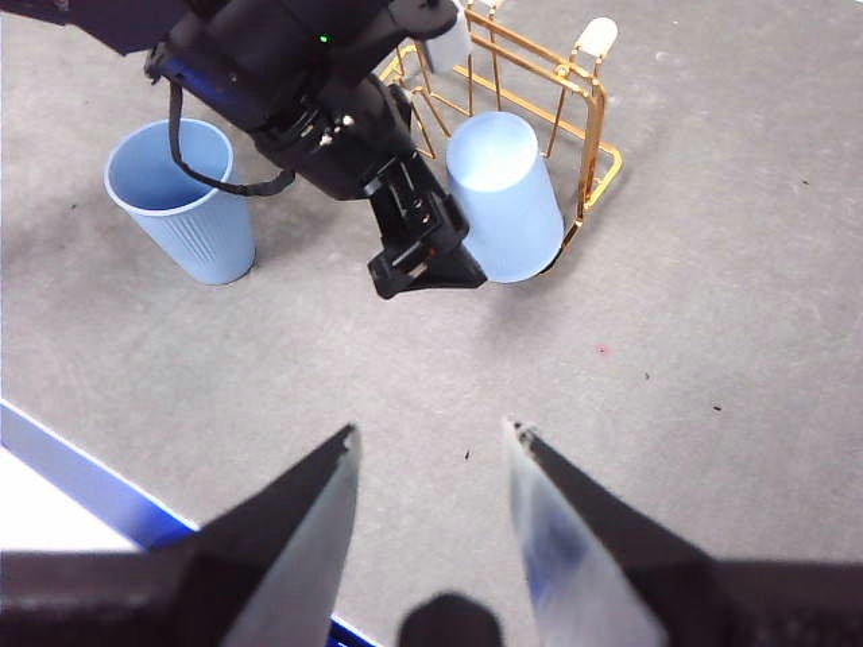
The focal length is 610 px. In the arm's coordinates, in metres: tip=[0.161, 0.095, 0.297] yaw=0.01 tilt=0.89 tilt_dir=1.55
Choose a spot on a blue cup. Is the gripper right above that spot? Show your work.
Blue cup: at (502, 188)
Where the gripper would land: (419, 590)
Offset right in the image ≈ 0.035 m
Offset up in the image ≈ 0.173 m
Image right, in the arm's axes = (cos(yaw), sin(yaw)) = (cos(0.01), sin(0.01)) = (1.000, 0.010)
Image up, in the arm's axes = (-sin(yaw), cos(yaw)) = (-0.010, 1.000)
Move = offset right · image right + offset up · image up = 0.035 · (1.000, 0.010) + 0.173 · (-0.010, 1.000) = (0.033, 0.173) m
New position = tip + move = (0.161, 0.095) + (0.033, 0.173) = (0.194, 0.268) m
Distance to move = √(0.033² + 0.173²) = 0.176 m
Lined up (within 0.02 m)? 0.176 ≥ 0.02, so no
